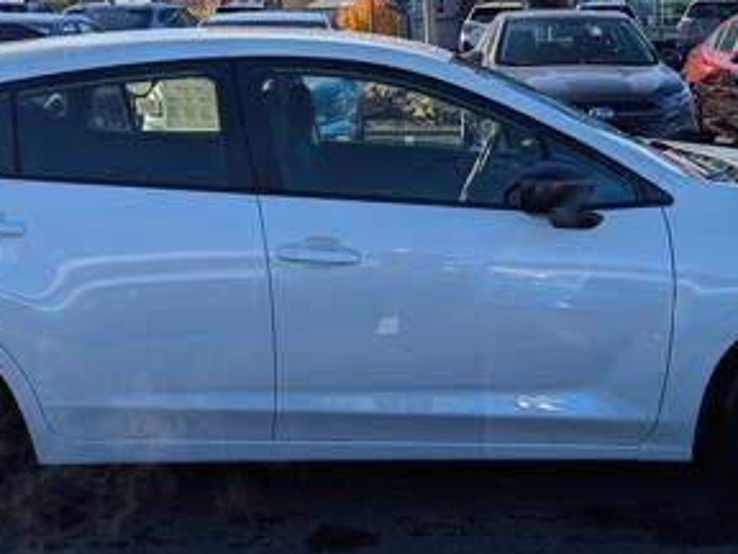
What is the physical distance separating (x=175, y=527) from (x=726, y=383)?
1.86 m

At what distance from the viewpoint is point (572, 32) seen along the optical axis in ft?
36.1

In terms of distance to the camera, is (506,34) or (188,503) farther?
(506,34)

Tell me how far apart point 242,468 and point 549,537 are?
1218mm

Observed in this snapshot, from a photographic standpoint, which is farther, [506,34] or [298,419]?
[506,34]

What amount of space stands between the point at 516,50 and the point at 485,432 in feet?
25.3

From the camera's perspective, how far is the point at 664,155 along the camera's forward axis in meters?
3.99

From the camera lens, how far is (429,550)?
370 centimetres

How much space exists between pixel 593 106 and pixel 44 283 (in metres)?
6.71

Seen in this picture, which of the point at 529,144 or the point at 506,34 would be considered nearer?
the point at 529,144

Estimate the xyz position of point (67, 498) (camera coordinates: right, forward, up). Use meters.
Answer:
(-1.05, 4.07, -0.77)

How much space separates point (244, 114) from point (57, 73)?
63cm

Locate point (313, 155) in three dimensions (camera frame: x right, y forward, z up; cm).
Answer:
(-18, 367, 39)

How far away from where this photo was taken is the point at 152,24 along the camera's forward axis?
19.6 metres

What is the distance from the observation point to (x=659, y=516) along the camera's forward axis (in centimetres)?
389

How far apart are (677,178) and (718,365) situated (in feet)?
2.00

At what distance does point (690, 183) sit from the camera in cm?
364

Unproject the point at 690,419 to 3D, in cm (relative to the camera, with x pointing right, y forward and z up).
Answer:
(102, 367, -45)

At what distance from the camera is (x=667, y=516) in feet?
12.7

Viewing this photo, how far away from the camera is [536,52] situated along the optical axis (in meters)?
10.7

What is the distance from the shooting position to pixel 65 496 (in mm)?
4088
